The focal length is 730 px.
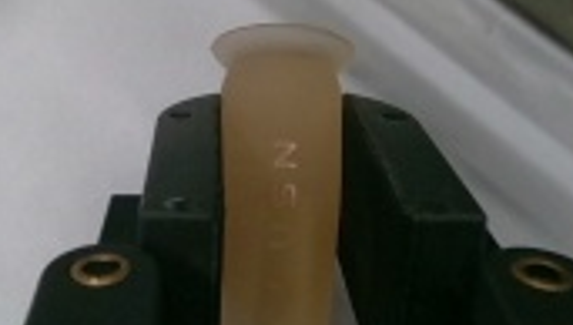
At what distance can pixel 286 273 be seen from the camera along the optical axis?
0.08 meters

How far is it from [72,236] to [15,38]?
3.9 cm

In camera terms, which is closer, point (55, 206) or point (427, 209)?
point (427, 209)

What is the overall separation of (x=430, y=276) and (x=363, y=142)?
0.065 feet

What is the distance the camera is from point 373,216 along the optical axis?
0.267ft

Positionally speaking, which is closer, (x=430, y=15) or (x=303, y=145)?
(x=303, y=145)

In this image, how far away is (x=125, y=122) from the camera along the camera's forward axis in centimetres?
12.4

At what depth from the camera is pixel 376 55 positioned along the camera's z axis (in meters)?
0.13

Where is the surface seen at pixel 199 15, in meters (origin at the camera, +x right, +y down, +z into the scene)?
(-0.016, -0.027, 0.130)

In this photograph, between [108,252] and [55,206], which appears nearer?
[108,252]

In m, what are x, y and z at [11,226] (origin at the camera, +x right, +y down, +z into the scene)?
(-0.045, 0.011, 0.117)

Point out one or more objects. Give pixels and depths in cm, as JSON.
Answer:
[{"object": "tan plastic utensil", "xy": [276, 252], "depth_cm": 8.4}]

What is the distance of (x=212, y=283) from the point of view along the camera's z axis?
72 millimetres

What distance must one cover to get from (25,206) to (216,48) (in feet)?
0.14

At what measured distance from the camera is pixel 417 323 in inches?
2.92

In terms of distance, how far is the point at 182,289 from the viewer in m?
0.07

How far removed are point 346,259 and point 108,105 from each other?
2.16 inches

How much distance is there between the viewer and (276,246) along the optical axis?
0.274 ft
